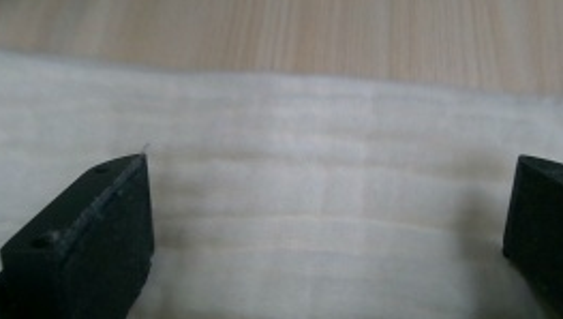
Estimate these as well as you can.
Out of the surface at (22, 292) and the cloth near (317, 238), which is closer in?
The surface at (22, 292)
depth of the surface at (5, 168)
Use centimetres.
11.7 cm
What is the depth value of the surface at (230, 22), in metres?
0.138 m
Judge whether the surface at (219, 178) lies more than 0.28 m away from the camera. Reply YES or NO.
NO
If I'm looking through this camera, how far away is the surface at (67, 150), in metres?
0.120 m
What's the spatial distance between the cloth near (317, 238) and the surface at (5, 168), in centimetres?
8.0 cm
